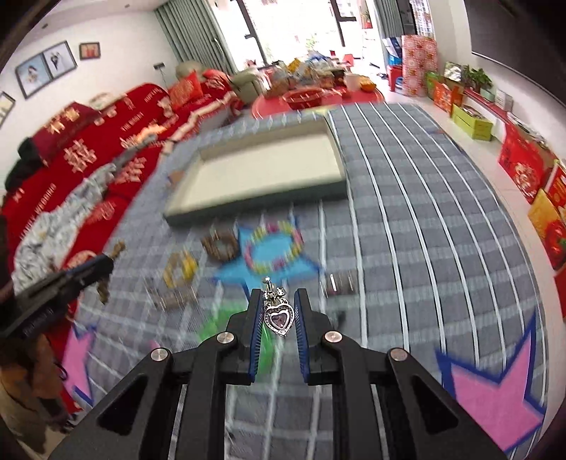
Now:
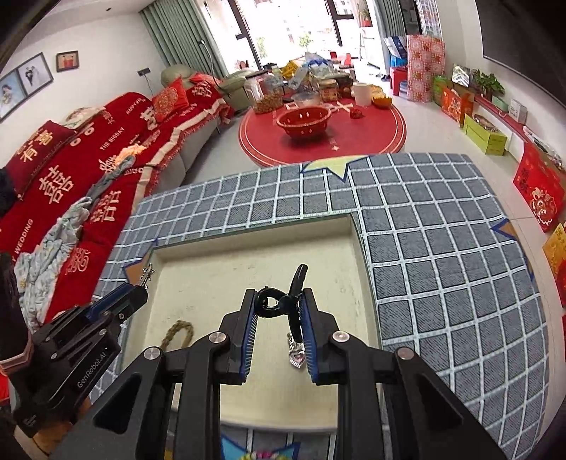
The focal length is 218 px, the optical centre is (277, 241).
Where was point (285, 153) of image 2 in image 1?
hidden
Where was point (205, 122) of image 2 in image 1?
[218, 111]
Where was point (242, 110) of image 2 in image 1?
[250, 103]
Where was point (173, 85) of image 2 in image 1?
[189, 77]
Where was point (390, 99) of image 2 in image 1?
[375, 85]
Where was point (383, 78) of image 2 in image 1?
[382, 77]
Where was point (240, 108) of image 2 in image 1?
[248, 101]
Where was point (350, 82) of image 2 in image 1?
[343, 73]
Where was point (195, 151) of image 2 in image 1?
hidden
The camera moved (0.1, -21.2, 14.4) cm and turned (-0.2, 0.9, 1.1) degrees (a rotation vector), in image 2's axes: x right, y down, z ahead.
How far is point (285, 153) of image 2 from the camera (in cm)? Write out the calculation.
Same point in image 1: hidden, so can't triangulate
Depth ≈ 62.4 cm
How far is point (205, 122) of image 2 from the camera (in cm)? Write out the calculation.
Same point in image 1: (218, 111)
Lens distortion: too large to triangulate
Depth ≈ 153.8 cm
